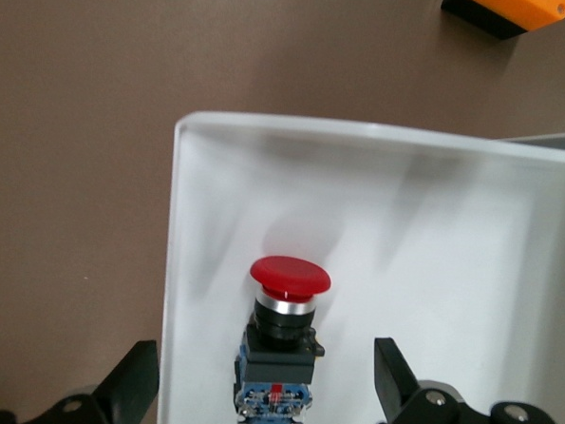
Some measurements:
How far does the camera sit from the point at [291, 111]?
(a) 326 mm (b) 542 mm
a
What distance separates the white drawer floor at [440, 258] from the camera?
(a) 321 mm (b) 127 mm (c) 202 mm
c
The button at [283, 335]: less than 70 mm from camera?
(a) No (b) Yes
a
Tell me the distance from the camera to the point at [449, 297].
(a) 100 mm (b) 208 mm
b
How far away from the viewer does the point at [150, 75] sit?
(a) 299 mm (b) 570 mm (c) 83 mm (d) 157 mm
a
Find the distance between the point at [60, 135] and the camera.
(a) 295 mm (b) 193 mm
a
